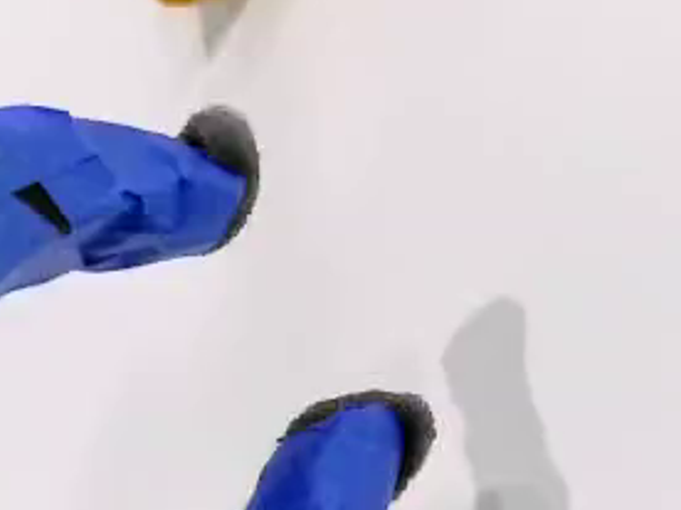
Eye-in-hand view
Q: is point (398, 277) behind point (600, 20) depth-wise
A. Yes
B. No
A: A
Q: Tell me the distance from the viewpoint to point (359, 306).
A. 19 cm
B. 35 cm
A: A
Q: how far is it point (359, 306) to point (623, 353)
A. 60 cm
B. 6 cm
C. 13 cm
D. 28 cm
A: B
